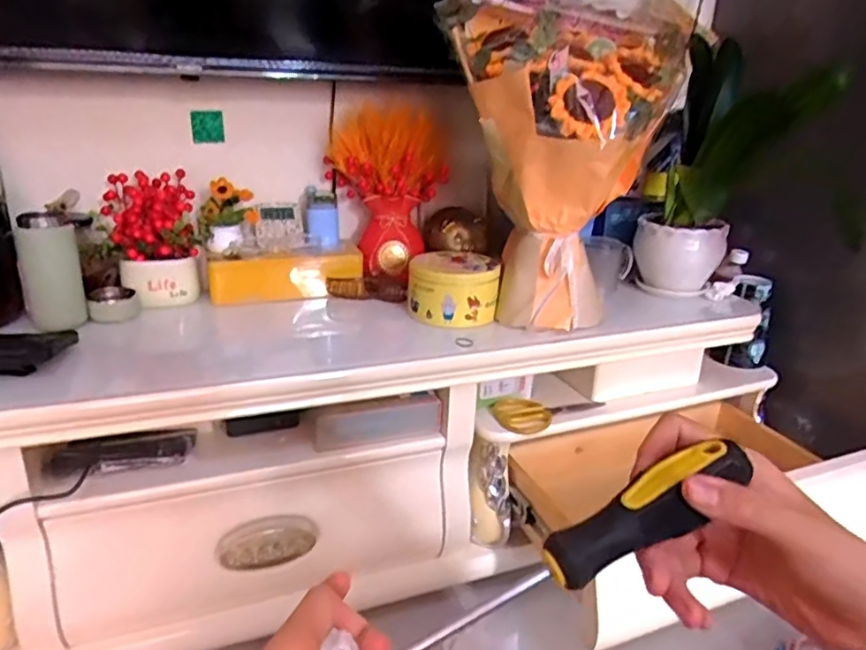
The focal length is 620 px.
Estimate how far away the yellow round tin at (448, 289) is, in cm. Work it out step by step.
Opposite edges: (407, 289), (499, 289)
Real size ≈ 13.4 cm
Apparent size = 499 − 407 = 92 px
Depth = focal length × real size ÷ apparent size = 620 × 13.4 ÷ 92 = 90.3 cm
